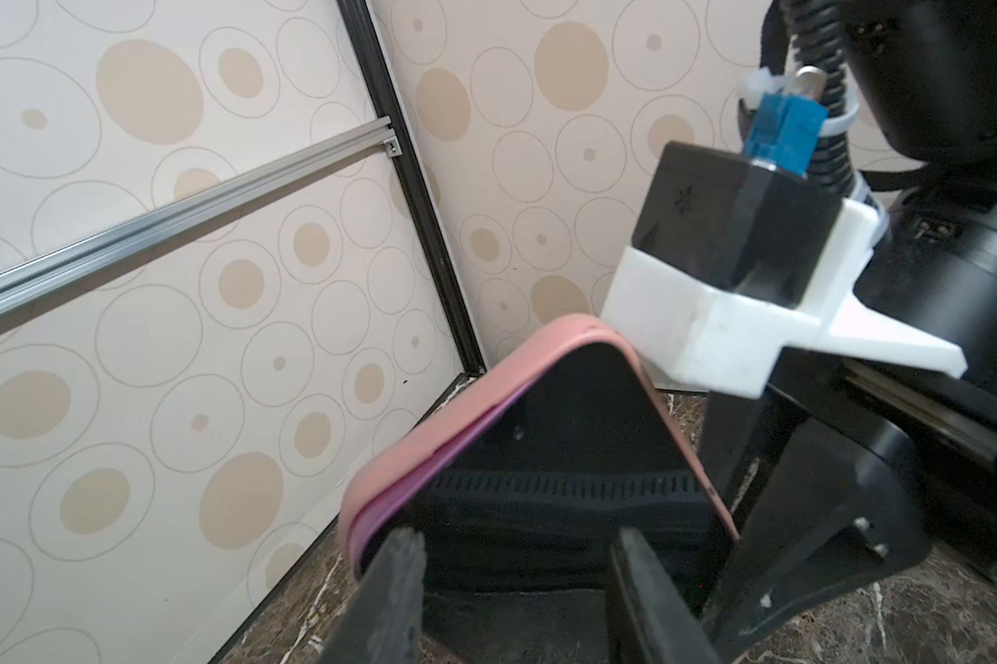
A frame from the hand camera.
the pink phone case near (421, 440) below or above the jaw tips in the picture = above
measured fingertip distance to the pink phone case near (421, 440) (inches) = 1.1
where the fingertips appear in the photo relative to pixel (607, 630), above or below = above
